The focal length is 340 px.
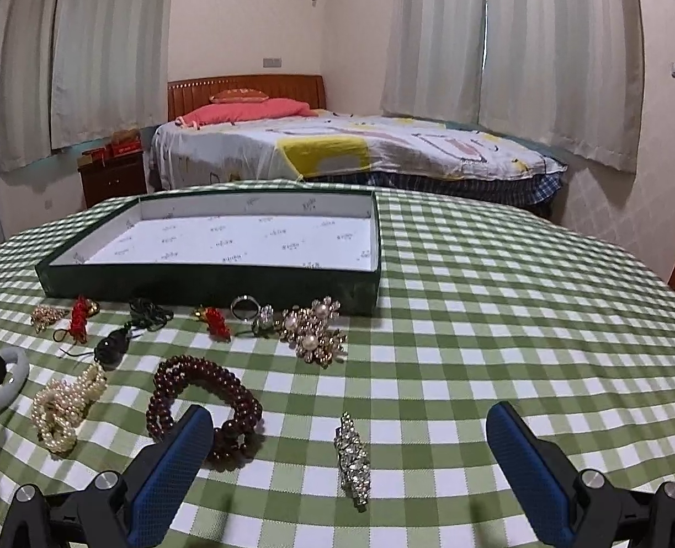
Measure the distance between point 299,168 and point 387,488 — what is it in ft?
2.076

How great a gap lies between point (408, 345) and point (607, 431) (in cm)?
14.0

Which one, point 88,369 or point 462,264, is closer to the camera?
point 88,369

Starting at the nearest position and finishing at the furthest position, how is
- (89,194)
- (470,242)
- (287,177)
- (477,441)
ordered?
(477,441) → (470,242) → (287,177) → (89,194)

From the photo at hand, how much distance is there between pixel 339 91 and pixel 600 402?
2986 millimetres

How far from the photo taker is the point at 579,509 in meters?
0.048

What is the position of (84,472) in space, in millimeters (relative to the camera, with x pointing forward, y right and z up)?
(108, -125, -91)

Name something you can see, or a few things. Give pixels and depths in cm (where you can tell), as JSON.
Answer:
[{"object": "silver brooch", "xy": [352, 460], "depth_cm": 12.5}, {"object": "dark red bead bracelet", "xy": [244, 408]}, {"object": "pearl strand", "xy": [67, 406]}, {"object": "pearl brooch", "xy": [313, 332], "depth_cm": 19.7}]

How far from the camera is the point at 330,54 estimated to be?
8.446 ft

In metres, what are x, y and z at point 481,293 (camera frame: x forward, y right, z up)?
(0.265, 0.120, -0.014)

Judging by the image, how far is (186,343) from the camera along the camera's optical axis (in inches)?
7.92

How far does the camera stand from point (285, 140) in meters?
0.659

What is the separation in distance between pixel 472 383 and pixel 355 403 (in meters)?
0.069

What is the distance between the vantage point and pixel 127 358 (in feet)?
0.609

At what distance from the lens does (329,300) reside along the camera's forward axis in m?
0.210

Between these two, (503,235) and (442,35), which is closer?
(503,235)

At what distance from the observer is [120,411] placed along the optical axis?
14.6 cm

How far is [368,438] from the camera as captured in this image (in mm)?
144
